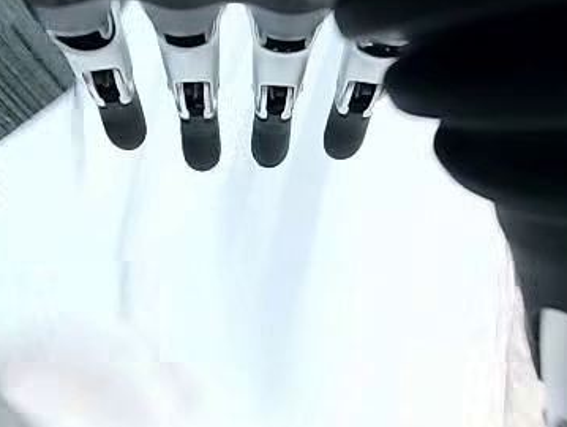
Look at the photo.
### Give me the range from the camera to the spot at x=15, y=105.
I'd say 73.2 centimetres.

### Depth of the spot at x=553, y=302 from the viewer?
About 8.4 centimetres.

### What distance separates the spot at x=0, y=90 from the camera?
Maybe 71.3 centimetres.

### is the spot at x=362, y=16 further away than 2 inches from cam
Yes

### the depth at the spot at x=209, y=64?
I'd estimate 14.8 centimetres.

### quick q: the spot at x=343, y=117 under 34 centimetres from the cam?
Yes

